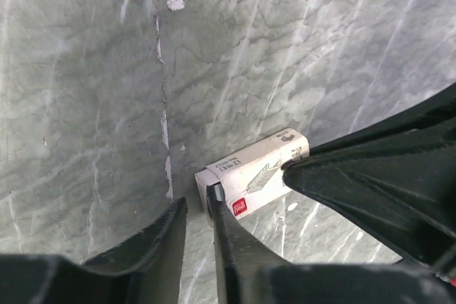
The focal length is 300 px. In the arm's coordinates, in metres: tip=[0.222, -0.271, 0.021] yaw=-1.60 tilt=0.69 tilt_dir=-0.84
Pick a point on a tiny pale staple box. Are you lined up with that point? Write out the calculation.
Tiny pale staple box: pixel (248, 174)
Where the gripper would land if lowered straight down: (190, 196)
Offset right in the picture ≈ 0.026 m
Offset up in the picture ≈ 0.014 m
Picture right, in the arm's axes = (cos(yaw), sin(yaw)) = (cos(-1.60), sin(-1.60)) = (-0.029, -1.000)
Picture up, in the arm's axes = (-sin(yaw), cos(yaw)) = (1.000, -0.029)
Move = offset right * picture right + offset up * picture up = 0.026 * (-0.029, -1.000) + 0.014 * (1.000, -0.029) = (0.013, -0.026) m
Goal = tip + move = (0.222, -0.271) + (0.013, -0.026) = (0.235, -0.297) m
Length of the move = sqrt(0.013^2 + (-0.026)^2) = 0.029 m
Lined up (within 0.02 m)? 0.029 >= 0.02, so no
